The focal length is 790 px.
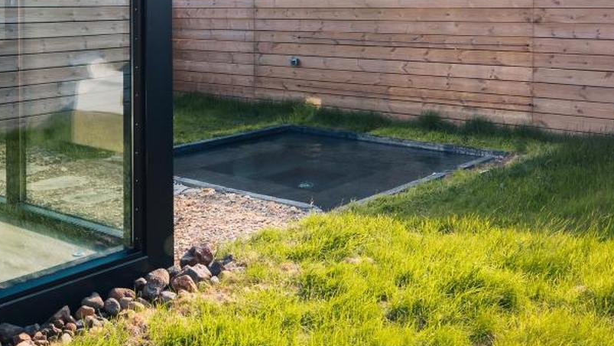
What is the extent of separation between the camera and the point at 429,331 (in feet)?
10.2

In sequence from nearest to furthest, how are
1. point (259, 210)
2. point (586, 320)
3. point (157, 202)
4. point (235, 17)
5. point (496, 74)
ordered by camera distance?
1. point (586, 320)
2. point (157, 202)
3. point (259, 210)
4. point (496, 74)
5. point (235, 17)

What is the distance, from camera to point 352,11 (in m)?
8.76

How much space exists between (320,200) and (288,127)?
3.13 m

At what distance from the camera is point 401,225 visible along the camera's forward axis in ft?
15.0

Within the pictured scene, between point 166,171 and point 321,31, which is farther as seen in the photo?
point 321,31

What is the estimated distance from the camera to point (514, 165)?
632 cm

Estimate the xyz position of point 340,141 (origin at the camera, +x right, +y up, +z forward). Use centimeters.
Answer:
(33, 34, 821)

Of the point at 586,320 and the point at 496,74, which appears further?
the point at 496,74

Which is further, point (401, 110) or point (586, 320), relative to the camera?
point (401, 110)

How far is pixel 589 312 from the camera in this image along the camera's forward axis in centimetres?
338

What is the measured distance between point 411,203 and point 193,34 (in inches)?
229

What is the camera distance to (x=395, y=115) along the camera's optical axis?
871cm

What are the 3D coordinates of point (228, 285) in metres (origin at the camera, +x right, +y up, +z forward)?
(-0.37, -0.51, 3.70)

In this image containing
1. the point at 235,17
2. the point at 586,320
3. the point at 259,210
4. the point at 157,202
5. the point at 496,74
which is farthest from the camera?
the point at 235,17

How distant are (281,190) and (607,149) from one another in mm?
2764

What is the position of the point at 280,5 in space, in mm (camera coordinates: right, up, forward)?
(-325, 1993, 9279)

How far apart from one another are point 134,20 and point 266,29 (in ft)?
19.6

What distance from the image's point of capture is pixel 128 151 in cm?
369

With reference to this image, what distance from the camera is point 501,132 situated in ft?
25.9

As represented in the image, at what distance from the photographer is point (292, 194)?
19.1 ft

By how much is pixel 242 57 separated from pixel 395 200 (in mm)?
4968

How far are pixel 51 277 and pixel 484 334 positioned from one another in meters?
1.77
